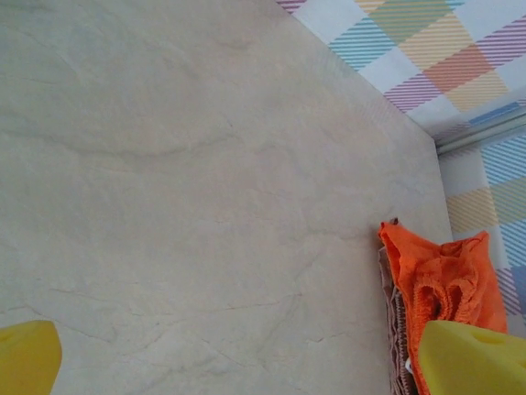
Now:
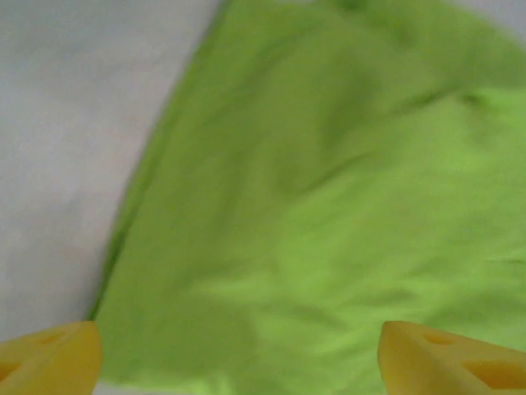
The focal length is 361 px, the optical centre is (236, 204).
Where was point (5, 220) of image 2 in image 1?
out of view
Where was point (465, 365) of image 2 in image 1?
on the gripper
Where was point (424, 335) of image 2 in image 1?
on the gripper
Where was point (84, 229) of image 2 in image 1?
out of view
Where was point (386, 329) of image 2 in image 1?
on the gripper
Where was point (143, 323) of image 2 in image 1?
out of view
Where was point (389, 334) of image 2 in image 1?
on the gripper
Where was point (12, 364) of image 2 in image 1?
on the gripper
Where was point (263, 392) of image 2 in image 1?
out of view
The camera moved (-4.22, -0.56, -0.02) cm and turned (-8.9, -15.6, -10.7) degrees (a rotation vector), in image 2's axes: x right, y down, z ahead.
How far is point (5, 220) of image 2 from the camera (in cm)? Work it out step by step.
Match in image 1: out of view, so can't triangulate
Estimated depth ~ 20.4 cm
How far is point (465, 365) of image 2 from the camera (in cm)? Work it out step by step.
Match in image 1: it moves with the camera, so can't triangulate
Estimated depth ~ 6.9 cm
